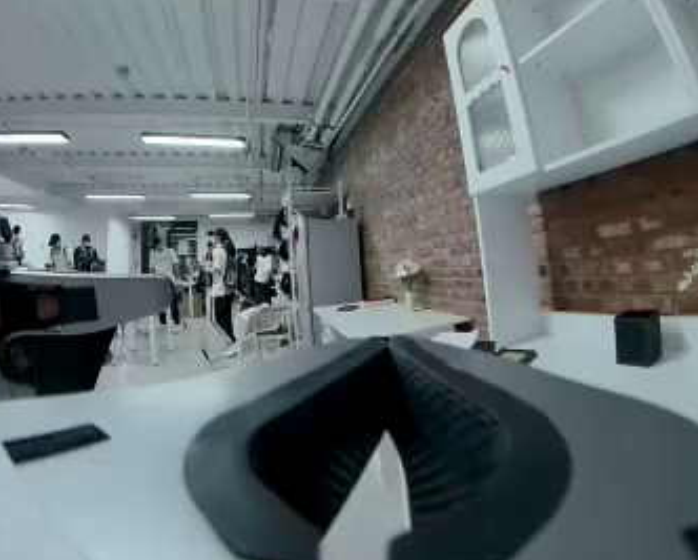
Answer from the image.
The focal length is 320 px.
Point (188, 358) or point (415, 167): which one is farther away from the camera?
A: point (415, 167) B: point (188, 358)
Answer: B
When you look at this picture and think about how far things are from the camera, which would you say is nearer, point (316, 291) or point (333, 74)?
A: point (333, 74) B: point (316, 291)
Answer: A
Give me the depth of point (335, 87).
A: 1.20 m B: 4.11 m C: 0.65 m D: 2.22 m
Answer: D
